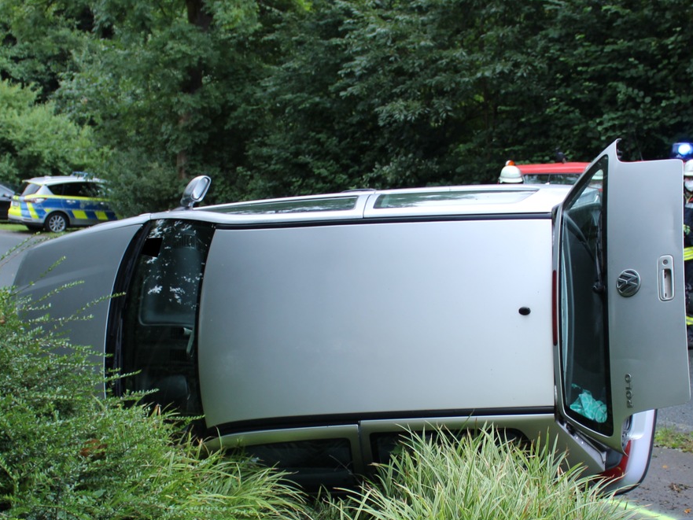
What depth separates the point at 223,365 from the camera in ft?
12.9

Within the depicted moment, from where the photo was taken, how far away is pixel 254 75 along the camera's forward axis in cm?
2208

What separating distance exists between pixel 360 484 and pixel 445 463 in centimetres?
51

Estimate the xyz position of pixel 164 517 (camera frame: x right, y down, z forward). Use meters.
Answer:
(-0.63, 0.89, 2.94)

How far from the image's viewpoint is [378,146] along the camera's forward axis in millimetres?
18594

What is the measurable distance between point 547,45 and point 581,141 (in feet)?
6.52

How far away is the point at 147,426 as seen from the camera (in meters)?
3.30

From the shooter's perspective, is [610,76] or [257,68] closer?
[610,76]

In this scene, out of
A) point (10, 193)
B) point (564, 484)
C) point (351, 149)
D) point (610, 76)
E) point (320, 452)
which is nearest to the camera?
point (564, 484)

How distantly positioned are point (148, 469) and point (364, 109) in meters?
15.6

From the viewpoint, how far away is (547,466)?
11.6 feet

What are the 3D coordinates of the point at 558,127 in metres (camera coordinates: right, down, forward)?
(4.00, -2.49, 15.88)

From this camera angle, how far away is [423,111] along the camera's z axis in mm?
16609

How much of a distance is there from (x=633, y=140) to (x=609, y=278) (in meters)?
12.1

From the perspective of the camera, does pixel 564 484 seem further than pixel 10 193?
No

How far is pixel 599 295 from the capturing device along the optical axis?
3.43 metres

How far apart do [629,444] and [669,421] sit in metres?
2.95

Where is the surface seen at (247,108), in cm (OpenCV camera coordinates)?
(-254, -389, 2181)

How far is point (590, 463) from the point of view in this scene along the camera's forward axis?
3.74 metres

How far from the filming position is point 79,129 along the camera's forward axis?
34920 mm

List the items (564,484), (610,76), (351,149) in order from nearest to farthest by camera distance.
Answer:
(564,484) → (610,76) → (351,149)

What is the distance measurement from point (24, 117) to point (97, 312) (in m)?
33.0

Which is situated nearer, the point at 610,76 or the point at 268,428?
the point at 268,428
